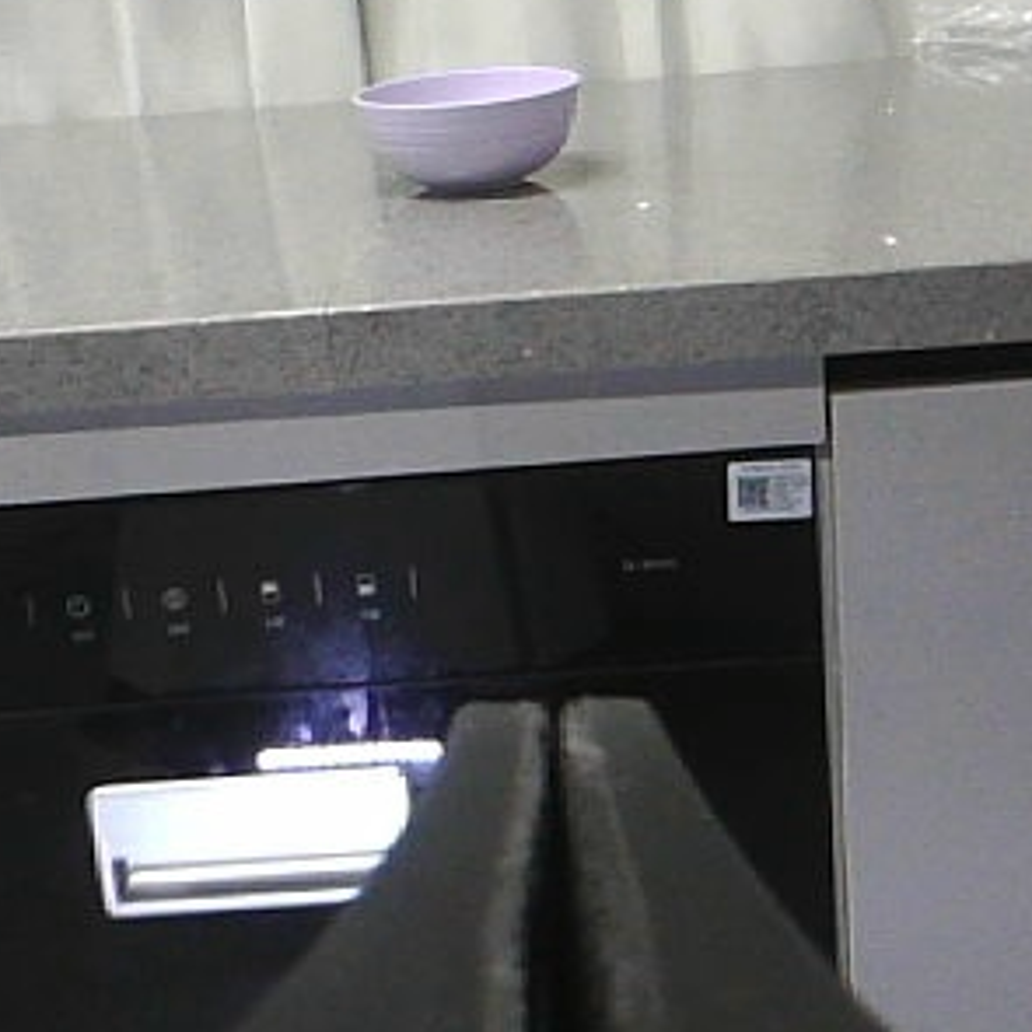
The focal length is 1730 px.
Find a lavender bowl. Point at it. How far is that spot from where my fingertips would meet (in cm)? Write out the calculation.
Where the fingertips would meet: at (557, 827), depth ≈ 12.0 cm
Lavender bowl: at (477, 127), depth ≈ 95.9 cm
Forward = object depth − fingertip depth = 95.9 − 12.0 = 83.9 cm
Right of the fingertips ≈ -4.4 cm
Down from the fingertips ≈ -17.9 cm
Distance = √(forward² + right² + down²) = √(83.9² + (-4.4)² + (-17.9)²) = 85.9 cm
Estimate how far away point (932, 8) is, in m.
1.395
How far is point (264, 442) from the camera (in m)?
0.818
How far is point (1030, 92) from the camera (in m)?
1.162
